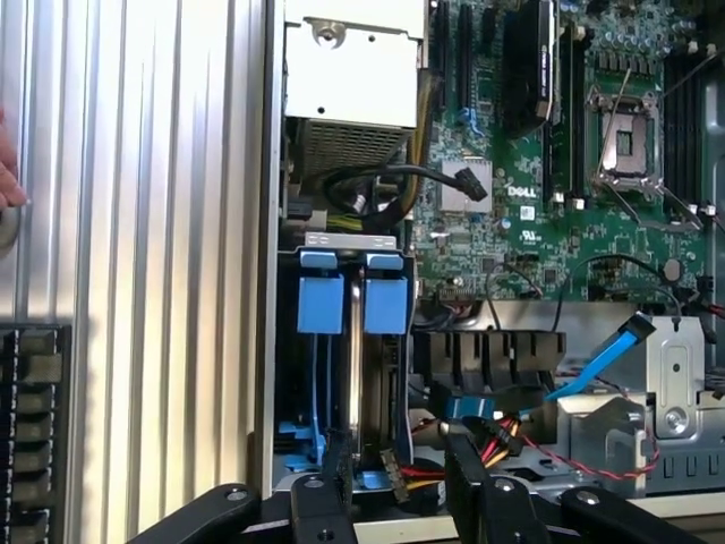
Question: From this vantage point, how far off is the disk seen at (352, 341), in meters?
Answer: around 0.220 meters

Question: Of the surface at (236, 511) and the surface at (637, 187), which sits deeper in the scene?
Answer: the surface at (637, 187)

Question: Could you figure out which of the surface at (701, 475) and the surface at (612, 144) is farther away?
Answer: the surface at (612, 144)

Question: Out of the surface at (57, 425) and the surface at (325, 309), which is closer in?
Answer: the surface at (325, 309)

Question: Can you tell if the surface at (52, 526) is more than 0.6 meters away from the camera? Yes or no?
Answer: no

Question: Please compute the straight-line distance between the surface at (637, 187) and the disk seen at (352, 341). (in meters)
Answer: around 0.331 meters

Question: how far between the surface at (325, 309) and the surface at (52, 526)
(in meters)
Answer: around 0.273 meters

